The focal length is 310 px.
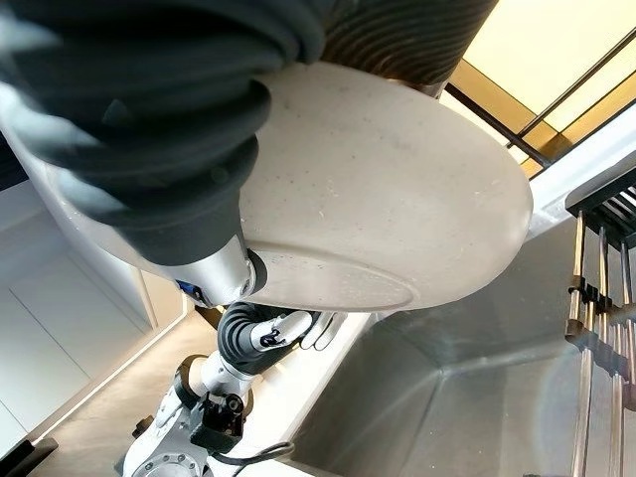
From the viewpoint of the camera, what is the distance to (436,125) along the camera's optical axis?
0.100 m

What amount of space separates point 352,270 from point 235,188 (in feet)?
0.243

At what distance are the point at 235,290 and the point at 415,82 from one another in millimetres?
93

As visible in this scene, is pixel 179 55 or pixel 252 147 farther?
pixel 252 147

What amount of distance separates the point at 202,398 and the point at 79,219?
315 mm

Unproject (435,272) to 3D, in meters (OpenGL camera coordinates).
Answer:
(0.058, -0.008, -0.138)

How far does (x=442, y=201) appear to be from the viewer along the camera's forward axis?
123 millimetres

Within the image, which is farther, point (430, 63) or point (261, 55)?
point (430, 63)

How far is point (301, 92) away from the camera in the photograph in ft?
0.262

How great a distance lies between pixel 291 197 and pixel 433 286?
0.087m

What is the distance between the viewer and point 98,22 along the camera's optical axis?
0.045 metres

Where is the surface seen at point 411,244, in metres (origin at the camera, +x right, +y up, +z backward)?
(0.042, 0.003, -0.122)

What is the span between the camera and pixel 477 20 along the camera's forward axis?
0.079 m

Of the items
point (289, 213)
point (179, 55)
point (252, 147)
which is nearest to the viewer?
point (179, 55)

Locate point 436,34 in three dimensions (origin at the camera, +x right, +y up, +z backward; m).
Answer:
(0.033, 0.054, -0.078)

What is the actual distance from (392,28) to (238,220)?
64mm

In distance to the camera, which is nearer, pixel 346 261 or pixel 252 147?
pixel 252 147

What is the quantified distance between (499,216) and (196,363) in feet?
1.192

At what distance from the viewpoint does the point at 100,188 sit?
65mm

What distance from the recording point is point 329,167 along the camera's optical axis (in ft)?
0.365

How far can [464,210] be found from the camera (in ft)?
0.394

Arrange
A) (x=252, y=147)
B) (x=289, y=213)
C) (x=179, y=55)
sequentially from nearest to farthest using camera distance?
(x=179, y=55) < (x=252, y=147) < (x=289, y=213)

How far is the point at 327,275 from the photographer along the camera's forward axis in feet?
0.503
